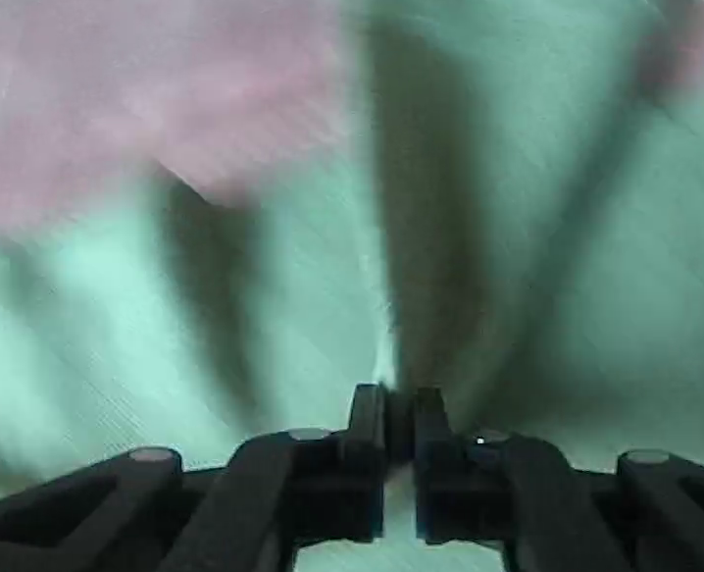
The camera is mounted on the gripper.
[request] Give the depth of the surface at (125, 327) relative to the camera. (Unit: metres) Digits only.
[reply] 0.239
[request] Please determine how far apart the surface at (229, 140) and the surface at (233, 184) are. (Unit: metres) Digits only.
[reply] 0.033
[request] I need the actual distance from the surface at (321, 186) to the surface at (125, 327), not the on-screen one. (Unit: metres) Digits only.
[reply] 0.084
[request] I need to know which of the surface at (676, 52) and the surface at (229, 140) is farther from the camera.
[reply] surface at (229, 140)
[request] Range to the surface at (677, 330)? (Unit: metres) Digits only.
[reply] 0.186
